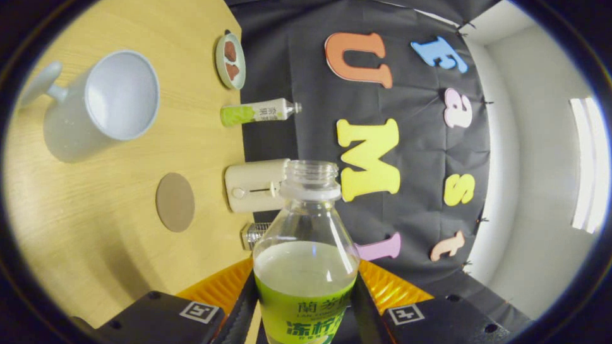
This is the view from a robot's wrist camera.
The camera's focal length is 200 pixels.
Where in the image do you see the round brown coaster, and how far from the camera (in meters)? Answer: 175,202, 0.308 metres
